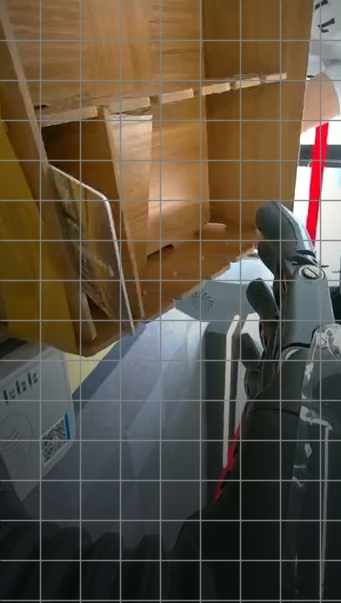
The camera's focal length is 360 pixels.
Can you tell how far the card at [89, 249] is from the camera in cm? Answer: 13.1 centimetres.
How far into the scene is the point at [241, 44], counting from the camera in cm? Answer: 20.0 centimetres.
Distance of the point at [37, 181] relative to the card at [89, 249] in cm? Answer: 3.1 centimetres.
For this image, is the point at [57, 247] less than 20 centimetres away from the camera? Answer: Yep.
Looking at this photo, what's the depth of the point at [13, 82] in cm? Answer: 11.2 centimetres.
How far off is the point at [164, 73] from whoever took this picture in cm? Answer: 19.8 centimetres.
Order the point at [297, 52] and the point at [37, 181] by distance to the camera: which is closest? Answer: The point at [37, 181].
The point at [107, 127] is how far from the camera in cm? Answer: 13.8 centimetres.
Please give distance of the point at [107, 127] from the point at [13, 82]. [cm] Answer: 3.6 centimetres.
